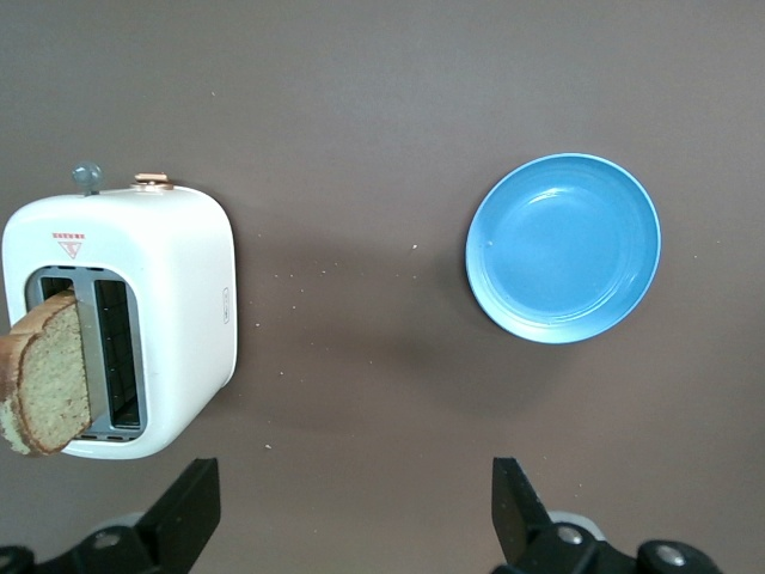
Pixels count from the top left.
In image terms, is the toaster at (141, 251) left of the end effector?
Answer: Yes
How far do the fingertips need to slide left or right to match up with the blue plate at (564, 238)? Roughly is fine.
Answer: Right by 199mm
I need the approach-axis distance from the fingertips to the blue plate at (564, 238). Roughly is fine.
Answer: 335mm
Estimate how far from the lens the toaster at (141, 251) is. Roughly is fine.
Answer: 346mm
